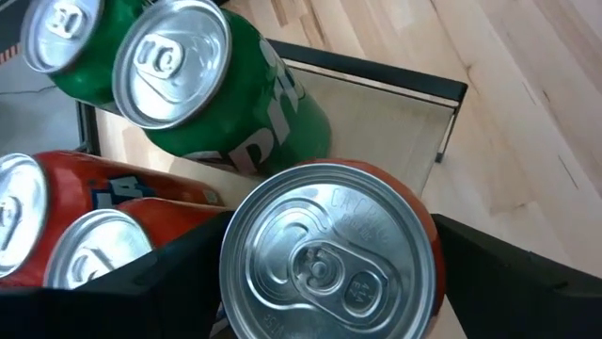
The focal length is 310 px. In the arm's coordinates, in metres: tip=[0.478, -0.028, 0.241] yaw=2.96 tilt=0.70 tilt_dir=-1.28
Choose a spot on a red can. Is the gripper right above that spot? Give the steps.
Red can: at (328, 254)
Going straight down, the gripper lands at: (331, 225)
Error right in the image: about 0.008 m
Error up in the image: about -0.010 m
Image right, in the arm's axes = (cos(yaw), sin(yaw)) = (cos(2.96), sin(2.96)) = (-0.984, 0.181)
Image up, in the arm's axes = (-sin(yaw), cos(yaw)) = (-0.181, -0.984)
Move = error right * image right + error up * image up = 0.008 * (-0.984, 0.181) + (-0.010) * (-0.181, -0.984) = (-0.006, 0.011) m
Goal = tip + move = (0.478, -0.028) + (-0.006, 0.011) = (0.472, -0.017) m
Distance to move = sqrt((-0.006)^2 + 0.011^2) = 0.013 m
Lined up (within 0.02 m)? 0.013 < 0.02, so yes
